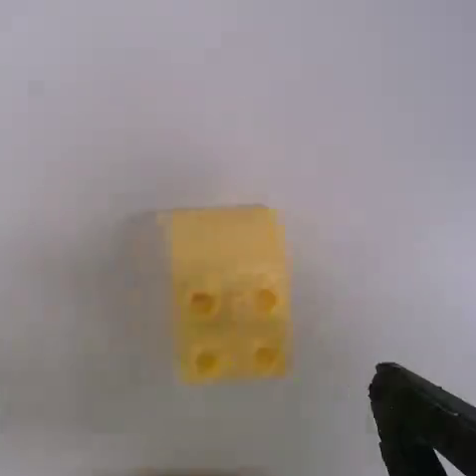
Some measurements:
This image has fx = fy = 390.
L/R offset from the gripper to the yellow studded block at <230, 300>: right 13 millimetres
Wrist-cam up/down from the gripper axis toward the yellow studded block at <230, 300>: up
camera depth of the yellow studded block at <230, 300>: 108 millimetres
